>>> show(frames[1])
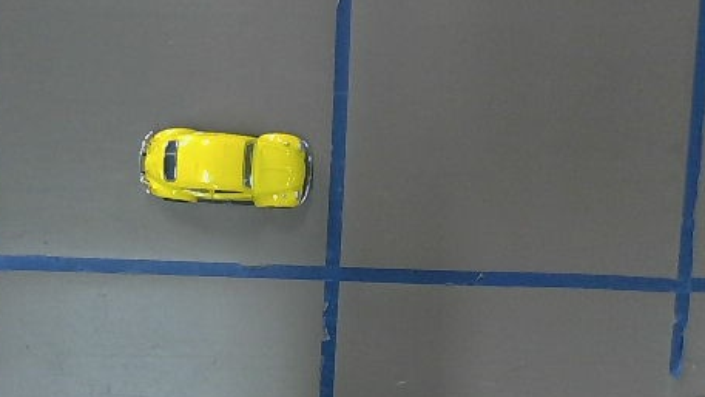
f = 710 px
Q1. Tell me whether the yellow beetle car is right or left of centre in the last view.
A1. left

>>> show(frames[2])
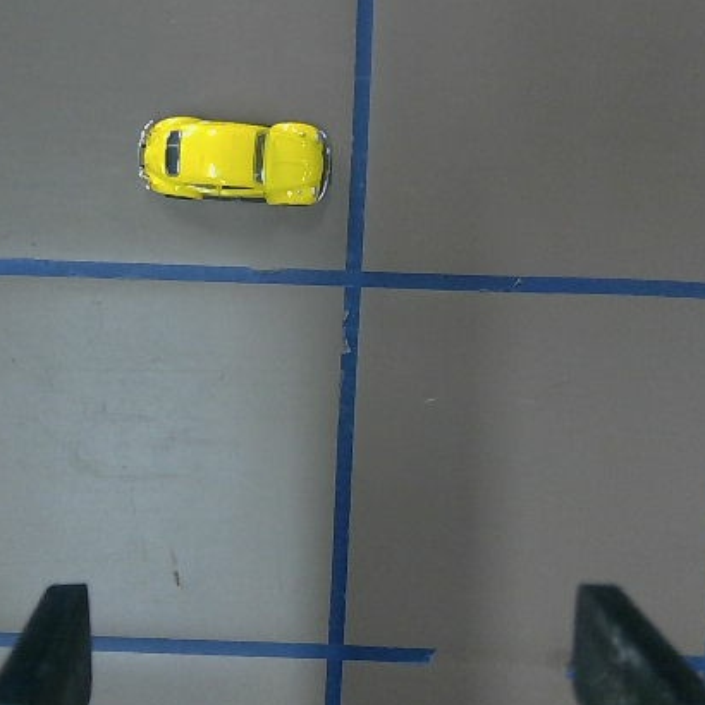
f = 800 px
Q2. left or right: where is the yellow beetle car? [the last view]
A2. left

